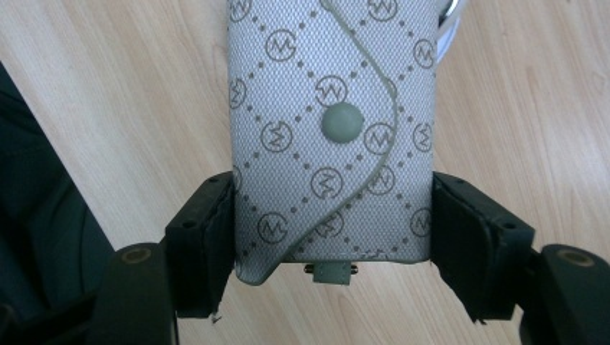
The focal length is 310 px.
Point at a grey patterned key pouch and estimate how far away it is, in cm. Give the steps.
Pixel: (333, 59)
Opposite edges: (232, 142), (432, 142)
Size in the image = 432 - 232 = 200 px
Physical size ≈ 5.4 cm
Depth = focal length * physical size / size in the image = 310 * 5.4 / 200 = 8.4 cm
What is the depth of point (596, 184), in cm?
28.0
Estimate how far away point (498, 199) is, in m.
0.27
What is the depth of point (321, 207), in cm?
8.3
